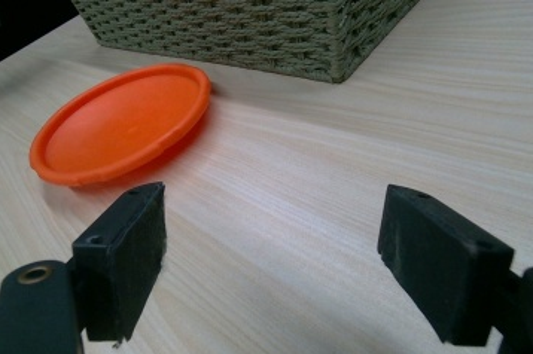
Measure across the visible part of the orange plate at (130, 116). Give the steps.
Physical span ≈ 14.6 cm
Edge pixels: (32, 168), (209, 80)
Apparent span = √((209 − 32)² + (168 − 80)²) = 198 px
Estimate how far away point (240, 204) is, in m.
0.185
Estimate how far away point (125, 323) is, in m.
0.070
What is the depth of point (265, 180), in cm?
19.1
